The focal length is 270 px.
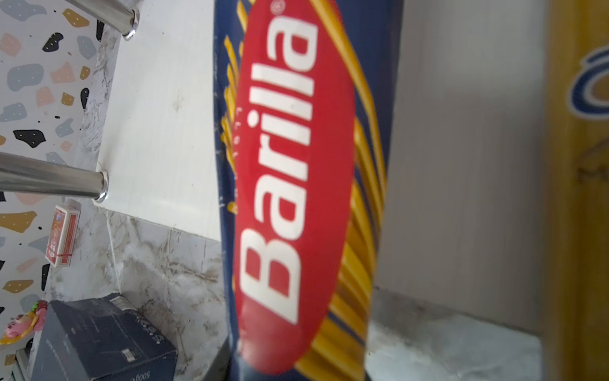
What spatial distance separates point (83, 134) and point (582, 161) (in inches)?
24.25

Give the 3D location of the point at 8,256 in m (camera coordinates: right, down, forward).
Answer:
(-0.563, 0.116, 0.462)

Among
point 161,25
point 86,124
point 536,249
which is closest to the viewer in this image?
point 536,249

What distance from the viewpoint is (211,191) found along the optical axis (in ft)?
0.553

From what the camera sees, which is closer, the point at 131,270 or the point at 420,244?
the point at 420,244

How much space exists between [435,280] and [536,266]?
2.9 cm

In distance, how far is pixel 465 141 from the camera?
103 mm

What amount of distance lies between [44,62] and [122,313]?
48.3 cm

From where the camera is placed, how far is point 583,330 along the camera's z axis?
0.240 ft

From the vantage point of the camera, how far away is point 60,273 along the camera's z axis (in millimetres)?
432

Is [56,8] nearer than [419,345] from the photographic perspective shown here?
No

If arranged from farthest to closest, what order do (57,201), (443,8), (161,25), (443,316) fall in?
(57,201), (161,25), (443,316), (443,8)

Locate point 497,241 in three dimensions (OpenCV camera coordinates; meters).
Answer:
(0.065, 0.016, 0.094)

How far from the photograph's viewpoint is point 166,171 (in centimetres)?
19.7

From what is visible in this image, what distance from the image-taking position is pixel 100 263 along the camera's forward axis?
0.360m

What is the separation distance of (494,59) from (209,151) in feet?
0.501

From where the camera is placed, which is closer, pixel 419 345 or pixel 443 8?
pixel 443 8

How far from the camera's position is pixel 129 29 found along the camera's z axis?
258 millimetres

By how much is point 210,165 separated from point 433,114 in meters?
0.130

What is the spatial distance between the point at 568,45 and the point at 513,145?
2.8 centimetres

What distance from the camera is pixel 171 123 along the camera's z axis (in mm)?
202

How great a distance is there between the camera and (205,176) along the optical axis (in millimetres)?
173

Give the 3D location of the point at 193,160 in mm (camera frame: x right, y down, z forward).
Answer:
(-79, -20, 182)
